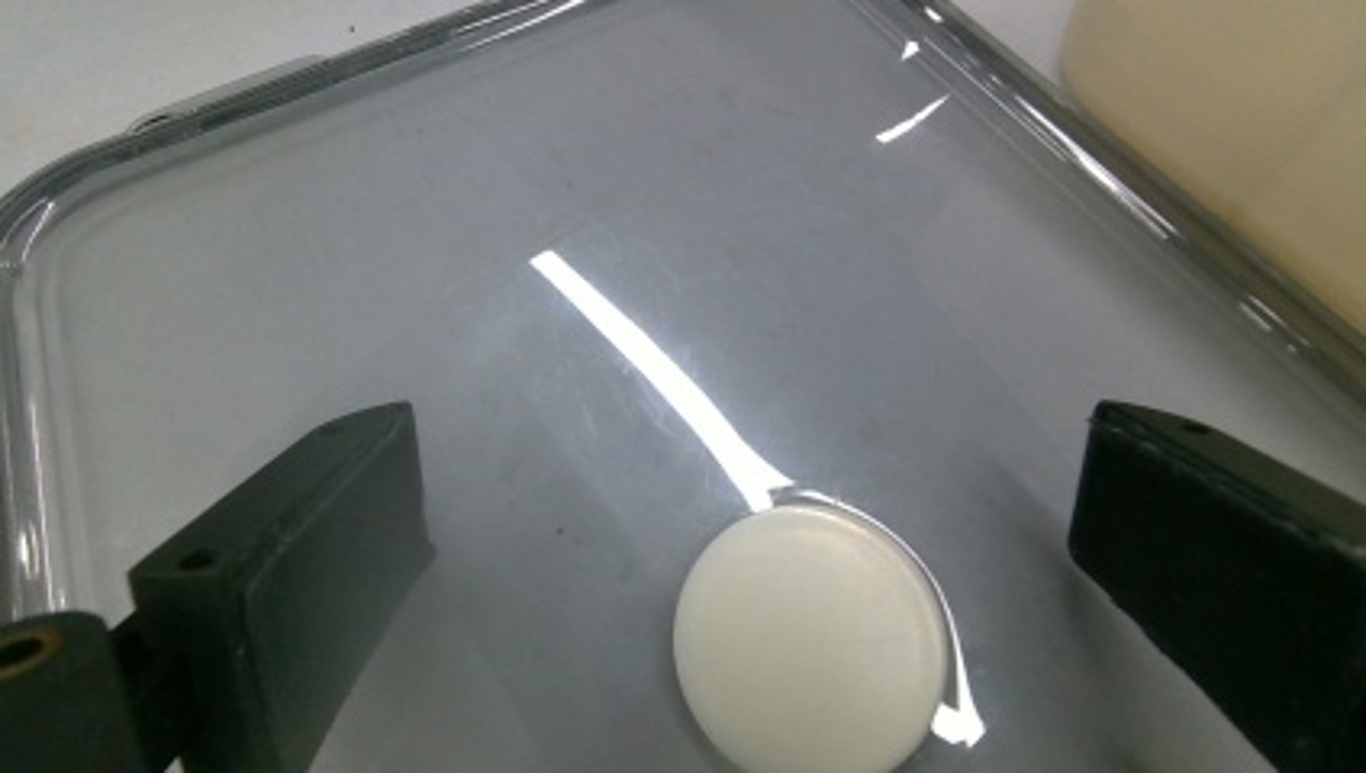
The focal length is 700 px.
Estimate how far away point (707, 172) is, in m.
0.138
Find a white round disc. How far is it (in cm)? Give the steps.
Location: (810, 623)
Edges: (674, 639), (945, 639)
Apparent span = 945 - 674 = 271 px
Physical span ≈ 3.4 cm
Distance from the camera = focal length × physical span / apparent span = 700 × 3.4 / 271 = 8.8 cm
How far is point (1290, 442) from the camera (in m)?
0.106
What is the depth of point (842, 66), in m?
0.151
